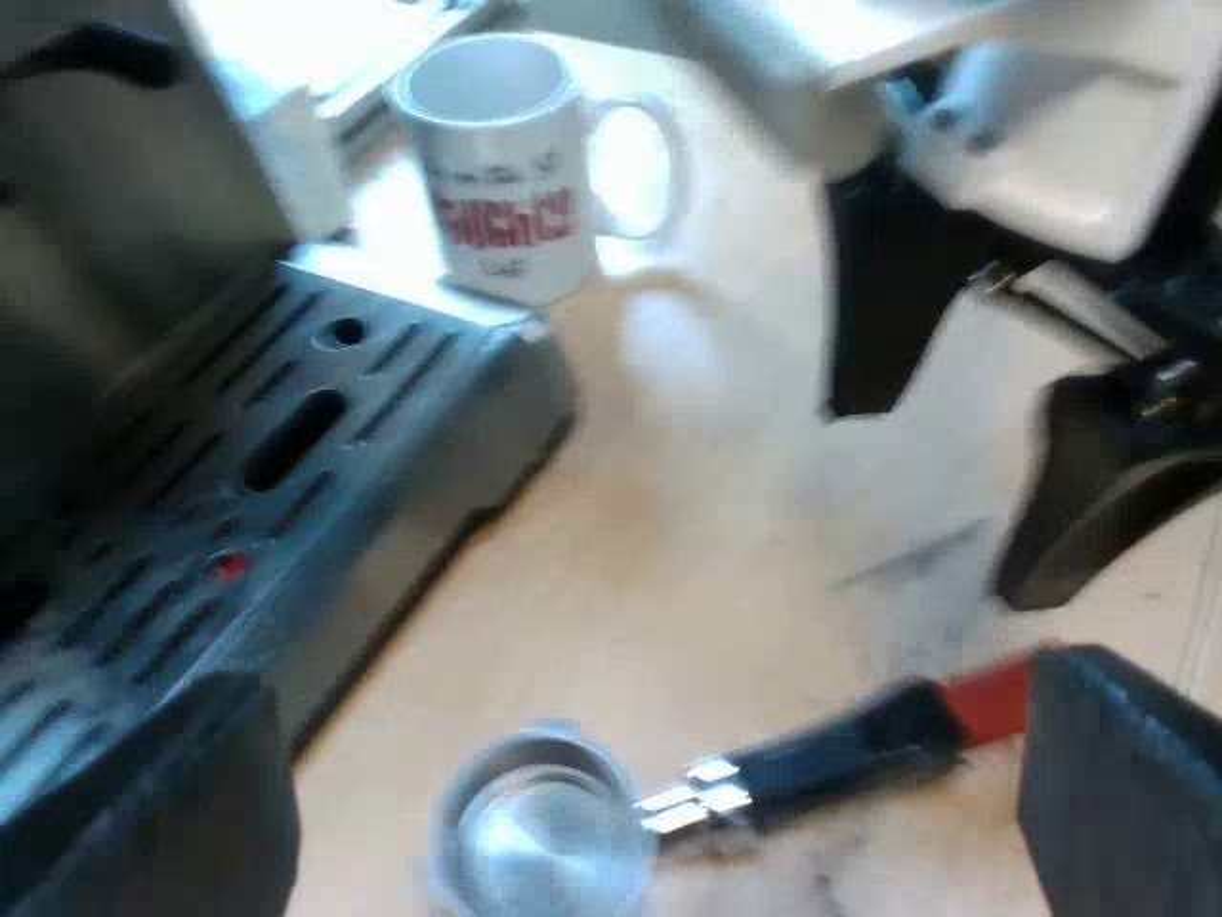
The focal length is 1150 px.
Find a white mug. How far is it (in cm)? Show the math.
Position in the image: (506, 172)
Endpoints: (432, 194), (670, 116)
Size in pixels = √((670 - 432)² + (194 - 116)²) = 250 px
Physical size ≈ 11.0 cm
Distance from the camera = focal length · physical size / size in pixels = 1150 · 11.0 / 250 = 50.6 cm
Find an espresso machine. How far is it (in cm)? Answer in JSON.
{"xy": [115, 230], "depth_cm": 41.2}
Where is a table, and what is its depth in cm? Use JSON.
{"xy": [726, 537], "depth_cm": 44.0}
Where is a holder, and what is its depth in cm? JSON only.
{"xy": [545, 841], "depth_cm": 33.9}
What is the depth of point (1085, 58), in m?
0.201
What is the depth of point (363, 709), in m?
0.396
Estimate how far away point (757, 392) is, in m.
0.494
